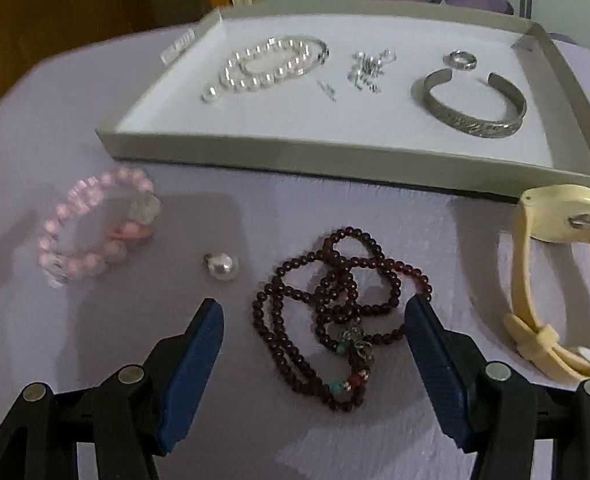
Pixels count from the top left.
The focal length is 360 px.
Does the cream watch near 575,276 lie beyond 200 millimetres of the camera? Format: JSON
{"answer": false}
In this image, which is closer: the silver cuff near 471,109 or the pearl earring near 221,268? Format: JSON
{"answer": "pearl earring"}
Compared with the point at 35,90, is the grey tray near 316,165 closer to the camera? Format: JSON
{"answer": true}
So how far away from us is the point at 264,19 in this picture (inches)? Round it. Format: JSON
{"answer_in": 11}
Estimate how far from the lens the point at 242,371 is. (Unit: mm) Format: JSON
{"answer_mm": 128}
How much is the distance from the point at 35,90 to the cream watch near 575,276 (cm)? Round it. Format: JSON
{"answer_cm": 58}
